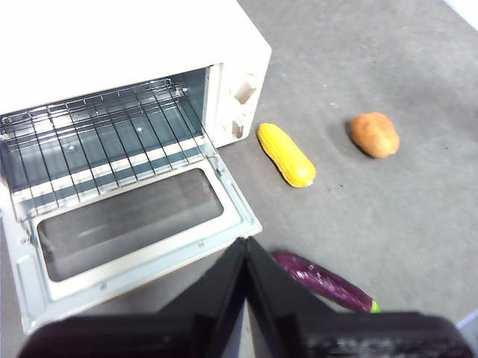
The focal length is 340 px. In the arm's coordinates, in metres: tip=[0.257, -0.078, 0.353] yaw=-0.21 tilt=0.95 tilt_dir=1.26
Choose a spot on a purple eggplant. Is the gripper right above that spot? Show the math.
Purple eggplant: pixel (321, 280)
Where the gripper would land: below the picture
Error right in the picture ≈ 0.139 m
Error up in the picture ≈ 0.093 m
Picture right, in the arm's axes = (cos(yaw), sin(yaw)) = (cos(-0.21), sin(-0.21)) = (0.978, -0.208)
Picture up, in the arm's axes = (-sin(yaw), cos(yaw)) = (0.208, 0.978)
Move = error right × picture right + error up × picture up = 0.139 × (0.978, -0.208) + 0.093 × (0.208, 0.978) = (0.155, 0.062) m
Goal = tip + move = (0.257, -0.078) + (0.155, 0.062) = (0.412, -0.016) m
Length of the move = √(0.155² + 0.062²) = 0.167 m
Lined up (within 0.02 m)? 0.167 ≥ 0.02, so no
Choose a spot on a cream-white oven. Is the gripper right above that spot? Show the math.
Cream-white oven: pixel (112, 36)
Where the gripper would land: below the picture
Error right in the picture ≈ -0.129 m
Error up in the picture ≈ 0.293 m
Picture right, in the arm's axes = (cos(yaw), sin(yaw)) = (cos(-0.21), sin(-0.21)) = (0.978, -0.208)
Picture up, in the arm's axes = (-sin(yaw), cos(yaw)) = (0.208, 0.978)
Move = error right × picture right + error up × picture up = -0.129 × (0.978, -0.208) + 0.293 × (0.208, 0.978) = (-0.065, 0.313) m
Goal = tip + move = (0.257, -0.078) + (-0.065, 0.313) = (0.192, 0.235) m
Length of the move = √((-0.065)² + 0.313²) = 0.320 m
Lined up (within 0.02 m)? 0.320 ≥ 0.02, so no
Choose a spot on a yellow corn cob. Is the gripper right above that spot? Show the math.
Yellow corn cob: pixel (287, 154)
Where the gripper would land: below the picture
Error right in the picture ≈ 0.106 m
Error up in the picture ≈ 0.286 m
Picture right, in the arm's axes = (cos(yaw), sin(yaw)) = (cos(-0.21), sin(-0.21)) = (0.978, -0.208)
Picture up, in the arm's axes = (-sin(yaw), cos(yaw)) = (0.208, 0.978)
Move = error right × picture right + error up × picture up = 0.106 × (0.978, -0.208) + 0.286 × (0.208, 0.978) = (0.163, 0.258) m
Goal = tip + move = (0.257, -0.078) + (0.163, 0.258) = (0.420, 0.180) m
Length of the move = √(0.163² + 0.258²) = 0.305 m
Lined up (within 0.02 m)? 0.305 ≥ 0.02, so no
